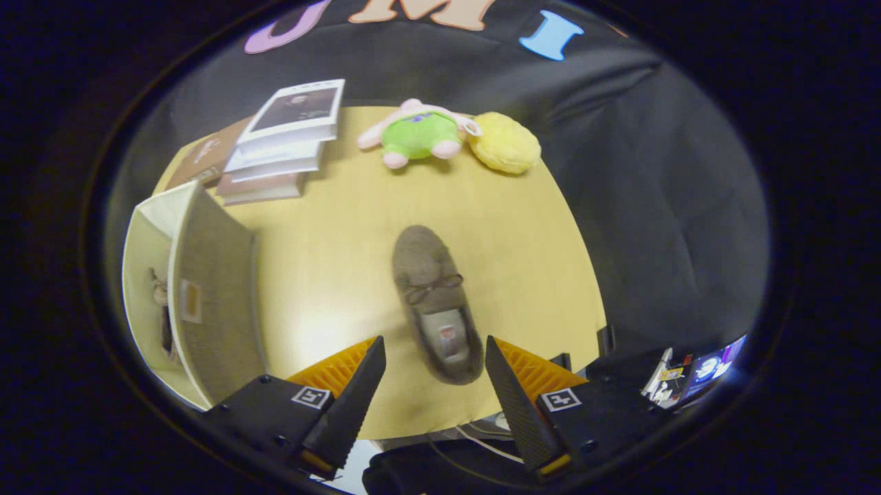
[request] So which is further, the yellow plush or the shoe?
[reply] The yellow plush
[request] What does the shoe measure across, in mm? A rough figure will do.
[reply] 68 mm
